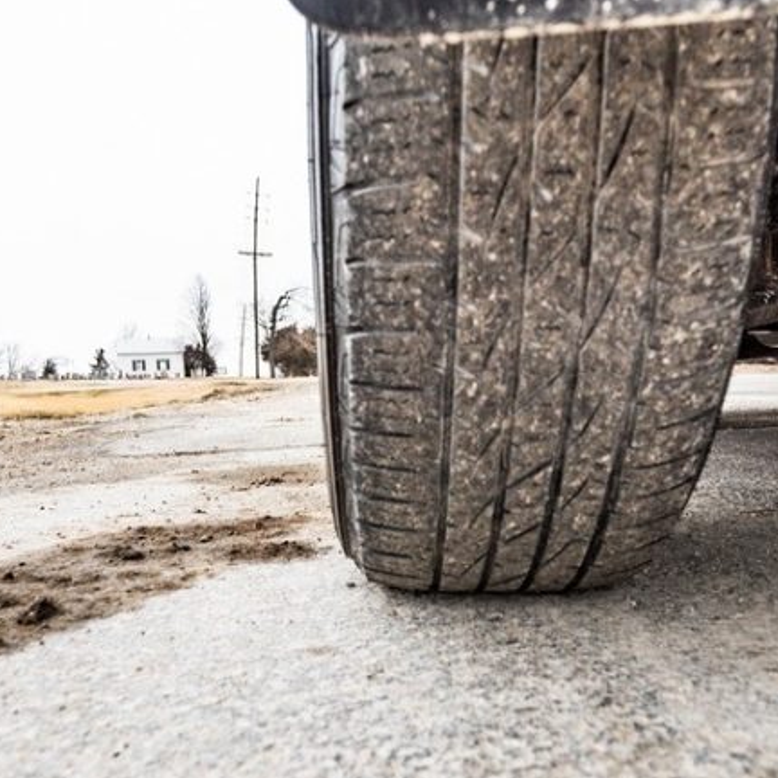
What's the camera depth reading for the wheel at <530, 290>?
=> approximately 524 millimeters
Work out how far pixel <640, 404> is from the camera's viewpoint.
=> approximately 560 millimeters
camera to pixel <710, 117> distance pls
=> approximately 489 millimeters
